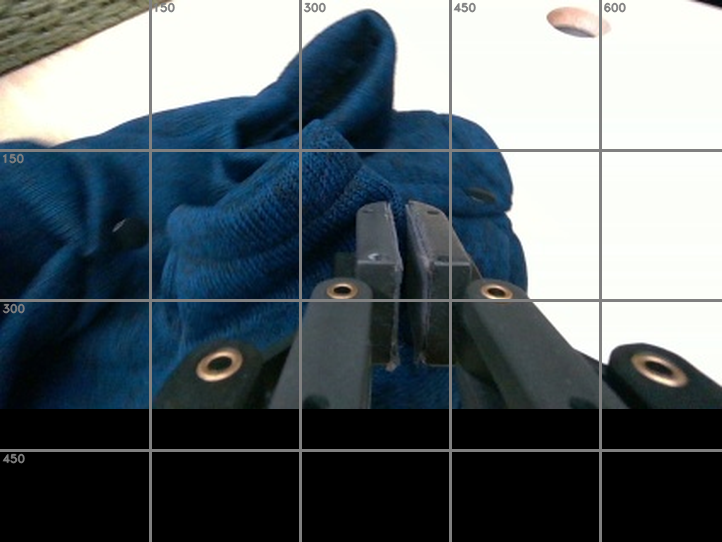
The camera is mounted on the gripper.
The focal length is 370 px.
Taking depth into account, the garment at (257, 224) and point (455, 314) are 0.054 m apart.
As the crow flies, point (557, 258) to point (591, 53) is 0.174 m.
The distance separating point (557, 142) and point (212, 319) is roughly 0.206 m.
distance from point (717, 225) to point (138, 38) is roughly 0.394 m
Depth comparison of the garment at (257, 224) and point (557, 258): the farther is point (557, 258).
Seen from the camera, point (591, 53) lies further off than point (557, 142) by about 0.046 m.
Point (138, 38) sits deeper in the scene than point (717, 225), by 0.103 m.
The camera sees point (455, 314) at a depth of 0.075 m.
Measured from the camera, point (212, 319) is 0.108 m away.
